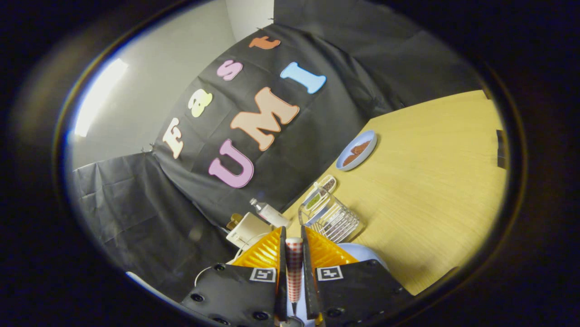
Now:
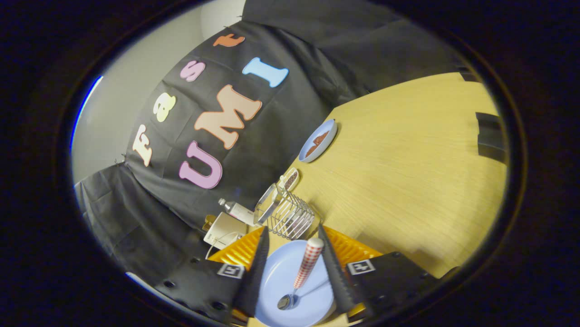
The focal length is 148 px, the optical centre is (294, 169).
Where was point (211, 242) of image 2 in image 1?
[234, 241]
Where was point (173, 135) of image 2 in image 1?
[207, 131]
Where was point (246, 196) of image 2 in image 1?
[274, 199]
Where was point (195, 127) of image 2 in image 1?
[231, 126]
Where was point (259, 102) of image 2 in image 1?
[297, 107]
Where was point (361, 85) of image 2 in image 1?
[396, 98]
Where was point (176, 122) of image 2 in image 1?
[212, 119]
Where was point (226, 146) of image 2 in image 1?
[261, 147]
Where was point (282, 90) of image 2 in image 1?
[319, 97]
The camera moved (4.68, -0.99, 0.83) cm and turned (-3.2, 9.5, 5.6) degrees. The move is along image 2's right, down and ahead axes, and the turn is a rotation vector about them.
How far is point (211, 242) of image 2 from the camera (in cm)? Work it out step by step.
Match in image 1: (234, 241)
Lens distortion: too large to triangulate
Depth ~ 47.0 cm
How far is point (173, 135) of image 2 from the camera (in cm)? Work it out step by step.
Match in image 1: (207, 131)
Lens distortion: too large to triangulate
Depth ~ 74.6 cm
